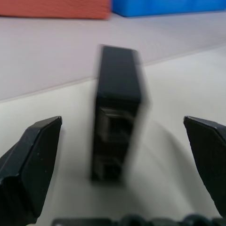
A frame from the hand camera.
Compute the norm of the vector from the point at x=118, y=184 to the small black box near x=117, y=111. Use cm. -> Estimated: 4.5cm.
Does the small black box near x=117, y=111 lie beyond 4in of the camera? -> no
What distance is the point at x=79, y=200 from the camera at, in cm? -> Its depth is about 8.7cm.
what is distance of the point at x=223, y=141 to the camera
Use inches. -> I'd say 2.8in.
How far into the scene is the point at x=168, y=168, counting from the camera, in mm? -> About 104mm.
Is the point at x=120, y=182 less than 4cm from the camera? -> no
